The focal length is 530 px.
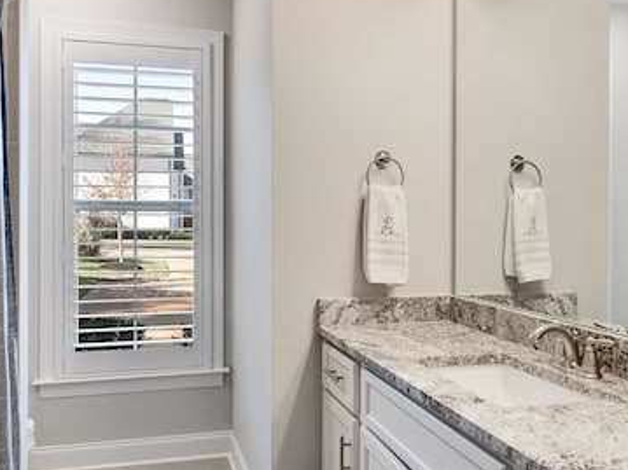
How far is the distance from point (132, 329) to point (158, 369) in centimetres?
27

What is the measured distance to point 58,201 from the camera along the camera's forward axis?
8.74 ft

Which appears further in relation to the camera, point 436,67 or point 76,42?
point 76,42

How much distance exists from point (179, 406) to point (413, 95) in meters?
2.02

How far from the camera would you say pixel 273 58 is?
1947 millimetres

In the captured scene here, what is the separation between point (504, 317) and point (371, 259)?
50cm

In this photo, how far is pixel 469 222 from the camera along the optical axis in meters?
2.09

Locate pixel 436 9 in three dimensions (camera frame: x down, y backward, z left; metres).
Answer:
(-0.89, -2.13, -0.48)

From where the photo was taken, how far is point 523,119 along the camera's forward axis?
192cm

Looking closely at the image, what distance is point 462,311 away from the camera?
2.08 m

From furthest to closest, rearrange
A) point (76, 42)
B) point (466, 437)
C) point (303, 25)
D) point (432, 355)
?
point (76, 42)
point (303, 25)
point (432, 355)
point (466, 437)

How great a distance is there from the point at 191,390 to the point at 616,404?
7.22ft

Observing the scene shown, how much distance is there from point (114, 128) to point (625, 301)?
2366 millimetres

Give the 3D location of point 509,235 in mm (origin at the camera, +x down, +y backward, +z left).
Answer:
(0, -1965, -700)

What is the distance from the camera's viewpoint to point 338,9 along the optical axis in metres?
2.01

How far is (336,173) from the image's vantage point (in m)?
2.02

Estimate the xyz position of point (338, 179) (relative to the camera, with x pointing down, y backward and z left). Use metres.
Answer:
(-0.21, -2.02, -0.09)

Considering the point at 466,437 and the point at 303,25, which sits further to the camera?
the point at 303,25

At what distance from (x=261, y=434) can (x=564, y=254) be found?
1.33 m

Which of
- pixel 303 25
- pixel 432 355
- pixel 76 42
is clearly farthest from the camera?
pixel 76 42

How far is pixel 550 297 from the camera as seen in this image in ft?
5.86

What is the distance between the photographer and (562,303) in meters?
1.74
